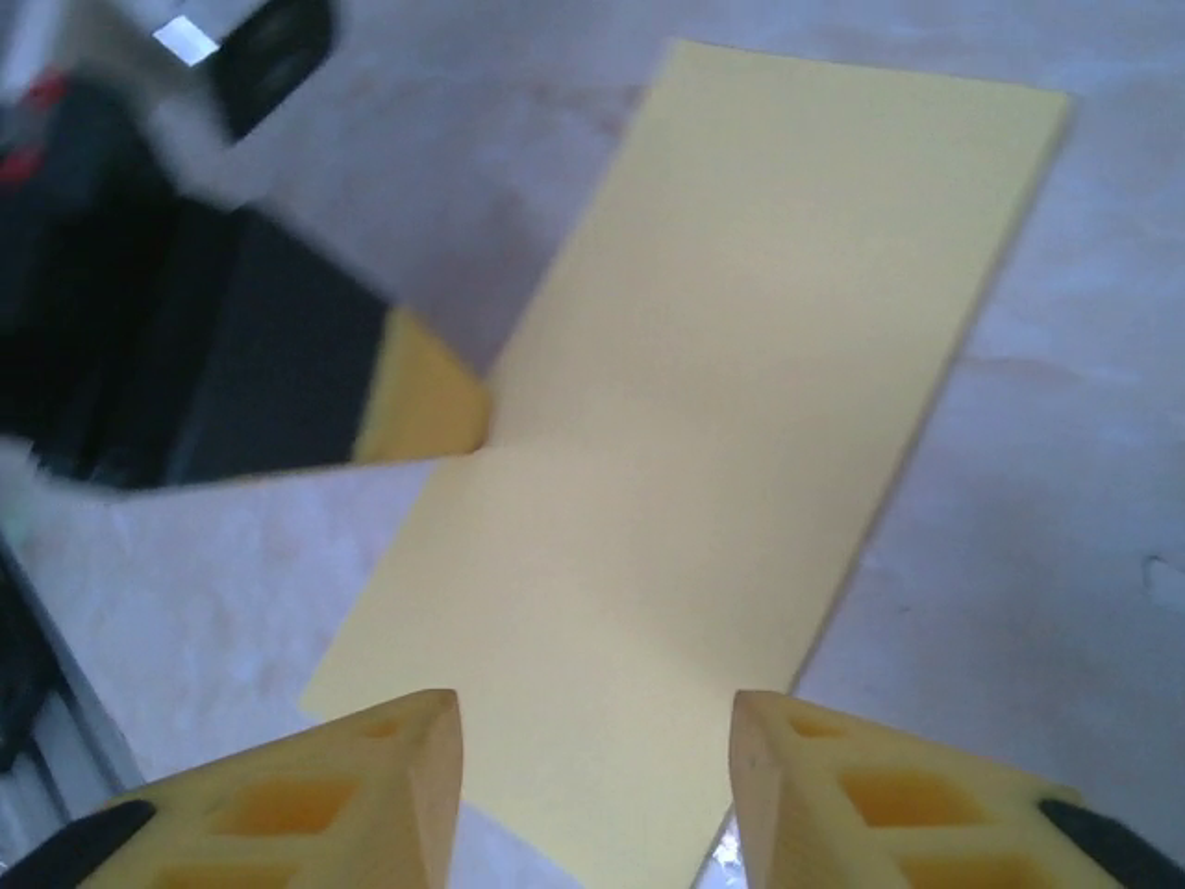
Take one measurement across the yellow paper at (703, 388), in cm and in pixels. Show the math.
True size ≈ 20.8 cm
Opposite edges: (487, 810), (868, 69)
Size in the image = √((868 - 487)² + (810 - 69)²) = 833 px
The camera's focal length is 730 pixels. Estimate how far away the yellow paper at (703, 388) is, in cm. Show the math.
Distance from the camera = focal length × true size / size in the image = 730 × 20.8 / 833 = 18.2 cm
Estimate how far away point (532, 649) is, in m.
0.19
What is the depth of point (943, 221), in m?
0.16
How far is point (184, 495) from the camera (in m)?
0.29
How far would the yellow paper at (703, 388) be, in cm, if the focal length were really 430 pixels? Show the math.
Distance from the camera = focal length × true size / size in the image = 430 × 20.8 / 833 = 10.7 cm
